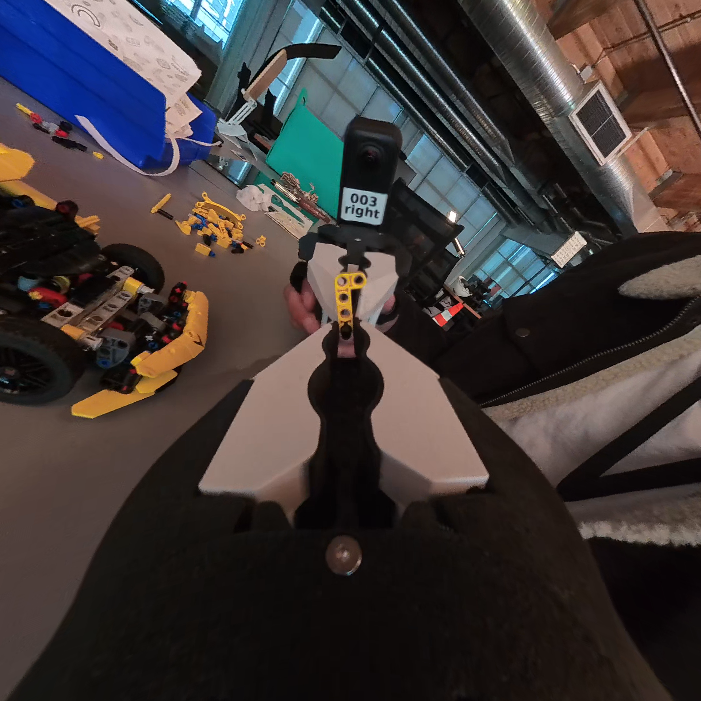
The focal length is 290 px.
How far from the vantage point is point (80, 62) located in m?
0.34

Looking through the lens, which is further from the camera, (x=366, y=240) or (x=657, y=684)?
(x=366, y=240)

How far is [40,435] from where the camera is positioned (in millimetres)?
135

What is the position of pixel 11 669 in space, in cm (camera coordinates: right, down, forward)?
(-10.5, 9.9, 9.1)

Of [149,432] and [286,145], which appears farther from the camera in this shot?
[286,145]

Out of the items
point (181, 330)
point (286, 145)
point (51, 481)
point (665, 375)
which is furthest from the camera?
point (286, 145)

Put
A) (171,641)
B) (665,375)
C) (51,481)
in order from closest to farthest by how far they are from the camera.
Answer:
1. (171,641)
2. (51,481)
3. (665,375)

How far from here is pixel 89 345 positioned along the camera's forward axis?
0.15 m

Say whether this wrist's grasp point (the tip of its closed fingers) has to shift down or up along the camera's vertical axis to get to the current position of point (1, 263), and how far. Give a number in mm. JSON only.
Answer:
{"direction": "up", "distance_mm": 24}

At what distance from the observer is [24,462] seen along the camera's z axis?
4.95 inches

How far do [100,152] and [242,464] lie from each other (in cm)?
50.6

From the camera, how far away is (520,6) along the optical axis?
2499 millimetres

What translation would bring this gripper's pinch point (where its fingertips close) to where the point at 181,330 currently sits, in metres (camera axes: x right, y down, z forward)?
(-0.113, 0.001, 0.044)

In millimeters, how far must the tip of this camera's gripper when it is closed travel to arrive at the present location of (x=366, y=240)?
128

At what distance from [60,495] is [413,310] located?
381mm

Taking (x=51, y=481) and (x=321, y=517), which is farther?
(x=321, y=517)

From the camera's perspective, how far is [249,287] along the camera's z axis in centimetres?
36.6

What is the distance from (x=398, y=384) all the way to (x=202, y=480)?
5.9 cm

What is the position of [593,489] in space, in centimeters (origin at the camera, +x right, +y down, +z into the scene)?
(19.8, 11.4, 24.0)

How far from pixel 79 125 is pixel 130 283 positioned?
367 mm

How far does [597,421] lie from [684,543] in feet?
0.41

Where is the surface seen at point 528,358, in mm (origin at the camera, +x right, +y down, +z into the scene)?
(200, 9, 331)

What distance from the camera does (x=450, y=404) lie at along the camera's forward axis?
8.6cm

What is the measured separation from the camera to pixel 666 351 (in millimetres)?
237

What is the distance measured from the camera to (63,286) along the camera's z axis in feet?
0.54

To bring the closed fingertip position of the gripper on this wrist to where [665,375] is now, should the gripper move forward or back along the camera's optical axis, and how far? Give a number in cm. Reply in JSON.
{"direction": "forward", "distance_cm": 8.8}

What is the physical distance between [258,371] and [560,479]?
304 millimetres
